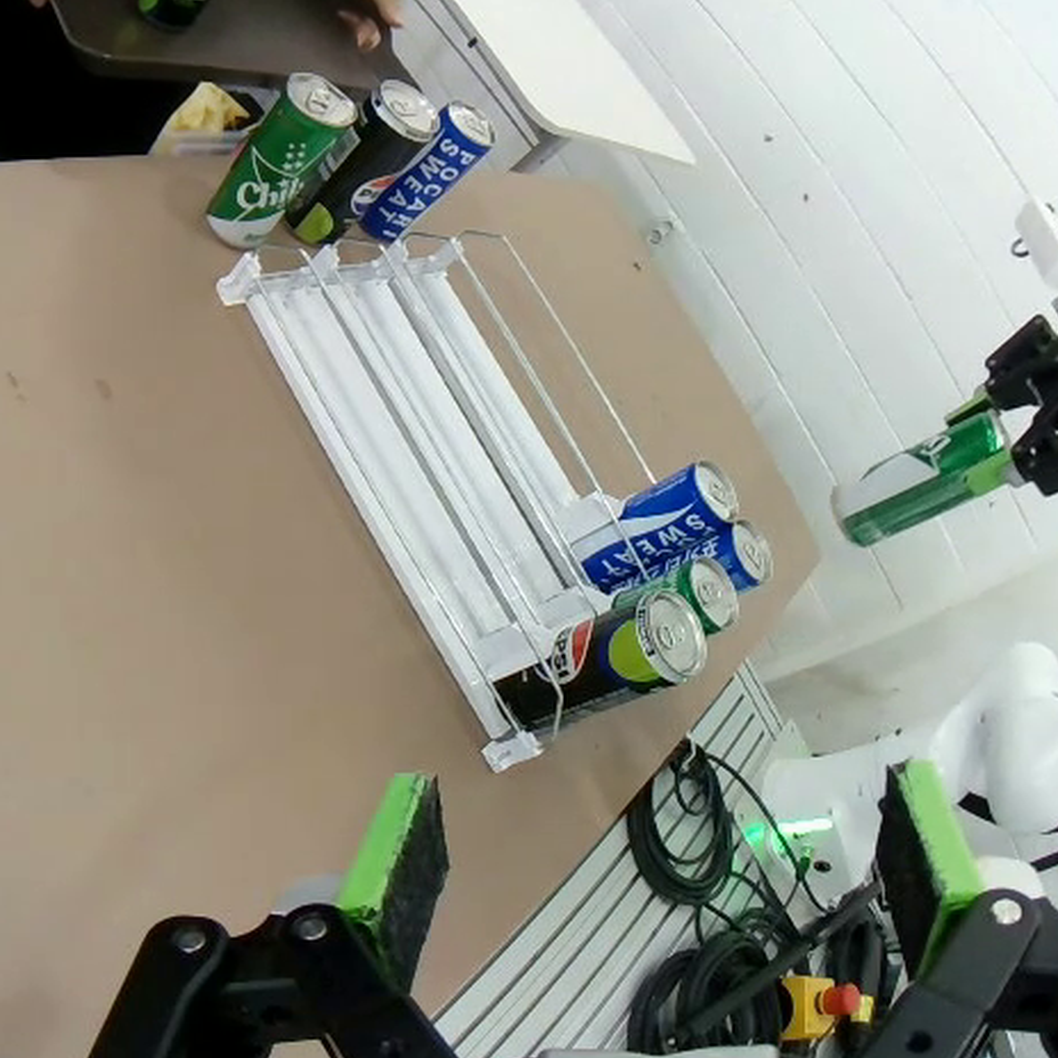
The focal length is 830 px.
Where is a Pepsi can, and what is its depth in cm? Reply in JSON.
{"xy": [685, 509], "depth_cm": 58.3}
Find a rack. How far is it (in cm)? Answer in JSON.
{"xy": [473, 509], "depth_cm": 59.7}
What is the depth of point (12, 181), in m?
0.419
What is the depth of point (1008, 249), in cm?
156.7
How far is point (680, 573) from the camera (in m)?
0.522
